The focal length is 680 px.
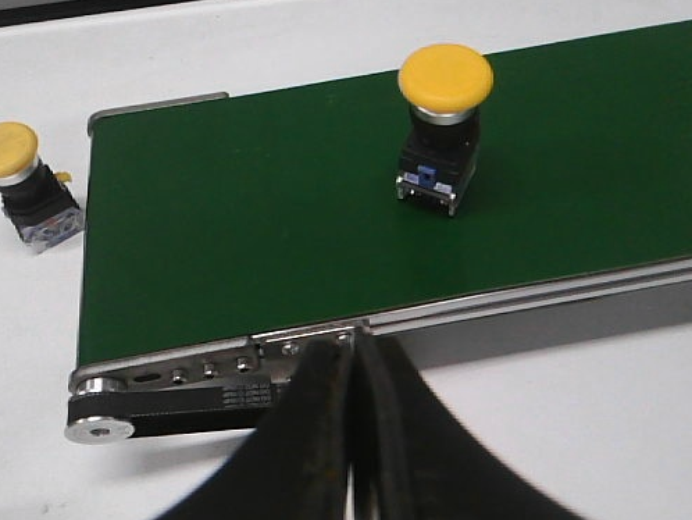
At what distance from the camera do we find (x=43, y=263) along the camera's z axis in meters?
0.41

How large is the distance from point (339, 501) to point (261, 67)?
1.508ft

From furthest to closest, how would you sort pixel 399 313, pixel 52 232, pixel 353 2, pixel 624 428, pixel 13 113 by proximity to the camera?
1. pixel 353 2
2. pixel 13 113
3. pixel 52 232
4. pixel 624 428
5. pixel 399 313

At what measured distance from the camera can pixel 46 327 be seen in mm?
391

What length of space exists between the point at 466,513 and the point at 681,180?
1.038 ft

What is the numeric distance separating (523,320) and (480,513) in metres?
0.32

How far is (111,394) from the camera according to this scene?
0.29 metres

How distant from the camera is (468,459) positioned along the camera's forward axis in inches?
3.00

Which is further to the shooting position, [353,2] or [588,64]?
[353,2]

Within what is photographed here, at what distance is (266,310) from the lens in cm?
31.0

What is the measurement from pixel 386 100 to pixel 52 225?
21.1 centimetres

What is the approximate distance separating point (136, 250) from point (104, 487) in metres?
0.12

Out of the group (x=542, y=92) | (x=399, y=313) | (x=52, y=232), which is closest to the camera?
(x=399, y=313)

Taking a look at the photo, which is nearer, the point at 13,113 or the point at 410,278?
the point at 410,278

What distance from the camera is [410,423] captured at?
84 mm

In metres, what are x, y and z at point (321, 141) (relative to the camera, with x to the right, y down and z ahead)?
(-0.013, -0.063, 0.363)

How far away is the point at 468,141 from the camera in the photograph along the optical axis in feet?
0.99

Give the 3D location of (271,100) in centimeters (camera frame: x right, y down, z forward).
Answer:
(-4.2, -8.9, 38.1)

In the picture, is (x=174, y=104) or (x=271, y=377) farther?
(x=174, y=104)

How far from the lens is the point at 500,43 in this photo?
49.6 centimetres

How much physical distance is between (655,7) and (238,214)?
0.36 meters

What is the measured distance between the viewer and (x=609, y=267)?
31.1 cm

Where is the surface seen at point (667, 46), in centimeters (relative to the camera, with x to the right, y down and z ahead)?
(18.2, -12.1, 38.5)
